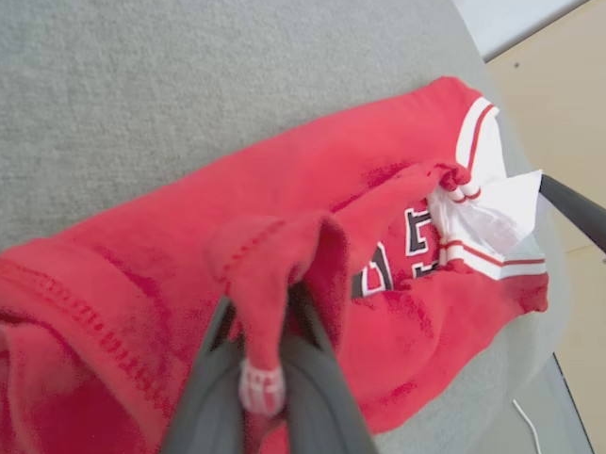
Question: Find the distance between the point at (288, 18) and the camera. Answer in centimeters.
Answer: 27.2 centimetres

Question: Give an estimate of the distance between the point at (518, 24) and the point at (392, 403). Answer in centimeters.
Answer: 124.2 centimetres

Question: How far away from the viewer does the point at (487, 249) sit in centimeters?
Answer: 31.1 centimetres

